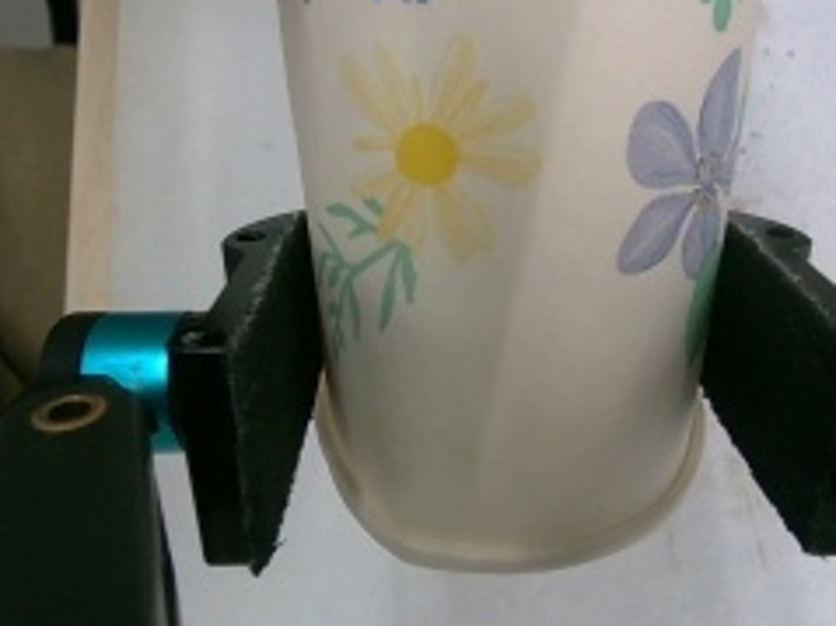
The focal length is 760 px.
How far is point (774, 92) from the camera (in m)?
0.246
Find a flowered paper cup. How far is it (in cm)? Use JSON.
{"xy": [529, 190], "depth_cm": 8.2}
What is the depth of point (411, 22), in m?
0.077
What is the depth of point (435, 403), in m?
0.094
